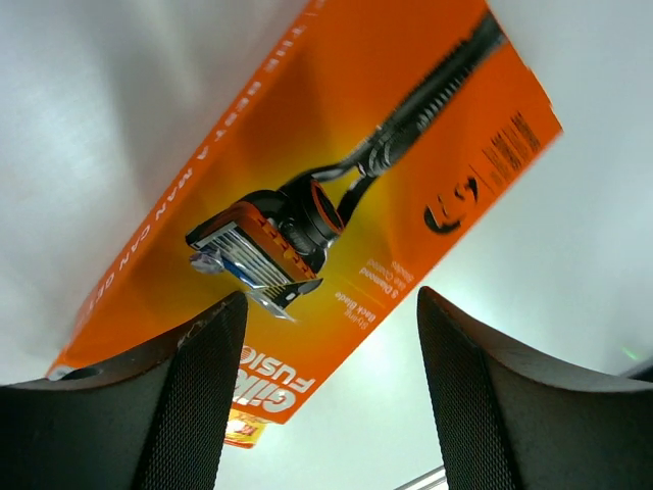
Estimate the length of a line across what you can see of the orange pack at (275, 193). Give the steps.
Actual span ≈ 9.8 cm
Edges: (210, 131), (394, 306)
Span in the image = √((394 - 210)² + (306 - 131)²) = 254 px
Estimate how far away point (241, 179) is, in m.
0.13
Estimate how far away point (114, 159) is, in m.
0.13
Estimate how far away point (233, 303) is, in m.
0.13
